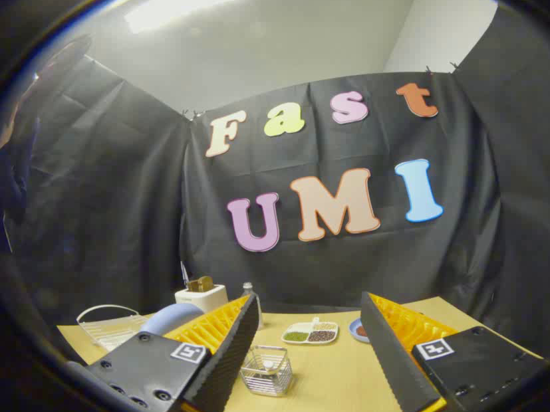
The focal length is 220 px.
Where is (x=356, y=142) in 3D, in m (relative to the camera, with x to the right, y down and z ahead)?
(0.382, -0.359, 0.965)

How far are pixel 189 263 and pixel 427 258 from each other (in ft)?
3.903

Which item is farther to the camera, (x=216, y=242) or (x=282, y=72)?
(x=282, y=72)

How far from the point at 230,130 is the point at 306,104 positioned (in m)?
0.515

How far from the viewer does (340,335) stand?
1.660ft

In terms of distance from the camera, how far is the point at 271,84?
178.4 cm

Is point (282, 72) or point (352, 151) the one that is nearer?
point (352, 151)

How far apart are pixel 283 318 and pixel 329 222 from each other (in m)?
0.506

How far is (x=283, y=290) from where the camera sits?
0.977m

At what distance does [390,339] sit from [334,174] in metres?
0.958

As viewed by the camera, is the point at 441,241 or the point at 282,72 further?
the point at 282,72

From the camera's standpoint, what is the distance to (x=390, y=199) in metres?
0.843

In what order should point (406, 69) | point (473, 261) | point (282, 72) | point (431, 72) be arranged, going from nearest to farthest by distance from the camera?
point (473, 261) → point (431, 72) → point (406, 69) → point (282, 72)

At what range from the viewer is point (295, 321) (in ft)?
2.240

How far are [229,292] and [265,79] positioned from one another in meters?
2.042

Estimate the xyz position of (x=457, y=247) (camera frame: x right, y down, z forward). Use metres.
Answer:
(0.723, 0.193, 0.636)

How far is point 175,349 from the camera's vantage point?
64 millimetres

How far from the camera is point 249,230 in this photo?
1095 mm

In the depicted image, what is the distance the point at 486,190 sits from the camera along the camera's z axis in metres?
0.581

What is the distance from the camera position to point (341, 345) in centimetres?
44.5

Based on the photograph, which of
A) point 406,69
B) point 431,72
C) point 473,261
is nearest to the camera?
point 473,261

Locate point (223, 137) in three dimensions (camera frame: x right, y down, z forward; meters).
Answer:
(-0.347, -0.503, 1.333)

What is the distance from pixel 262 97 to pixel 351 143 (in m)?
0.780
